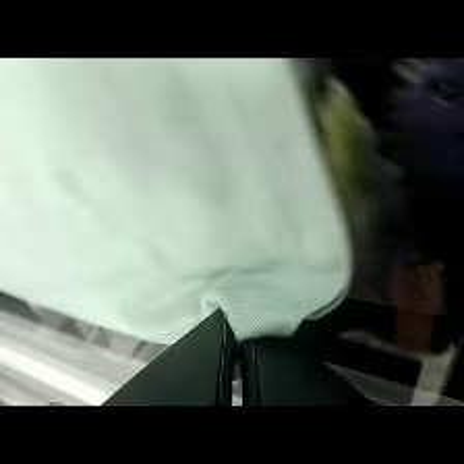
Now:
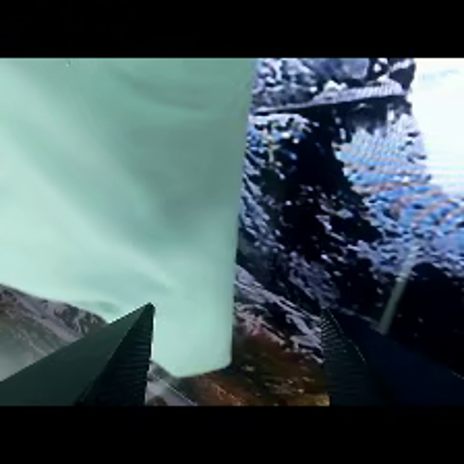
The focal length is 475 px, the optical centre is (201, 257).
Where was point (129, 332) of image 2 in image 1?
on the gripper
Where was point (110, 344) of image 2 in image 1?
on the gripper
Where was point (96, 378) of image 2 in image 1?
on the gripper
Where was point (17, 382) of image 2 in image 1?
on the gripper
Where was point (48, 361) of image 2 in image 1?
on the gripper
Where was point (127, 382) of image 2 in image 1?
on the gripper
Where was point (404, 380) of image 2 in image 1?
on the gripper
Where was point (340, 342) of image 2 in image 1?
on the gripper
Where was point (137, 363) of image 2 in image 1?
on the gripper
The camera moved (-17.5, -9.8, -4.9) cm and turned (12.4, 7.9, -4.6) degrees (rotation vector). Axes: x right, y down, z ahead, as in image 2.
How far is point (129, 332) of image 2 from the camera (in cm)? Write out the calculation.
Match in image 1: it moves with the camera, so can't triangulate
Estimated depth ≈ 14.9 cm
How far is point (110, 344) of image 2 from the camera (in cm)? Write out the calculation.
Match in image 1: it moves with the camera, so can't triangulate
Estimated depth ≈ 13.8 cm
